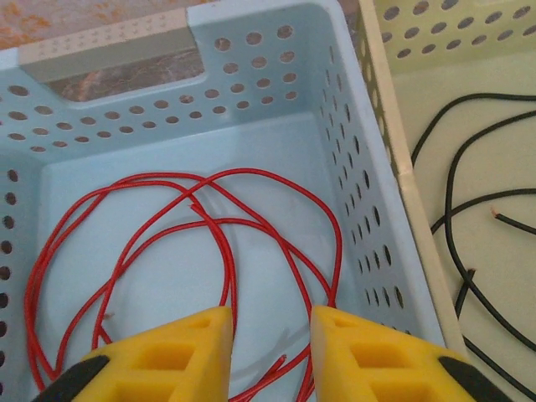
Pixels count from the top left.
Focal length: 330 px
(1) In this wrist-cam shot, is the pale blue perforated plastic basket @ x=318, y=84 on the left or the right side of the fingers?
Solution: Right, judging by the image.
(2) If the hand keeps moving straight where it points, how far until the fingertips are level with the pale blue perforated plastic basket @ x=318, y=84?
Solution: Approximately 0.113 m.
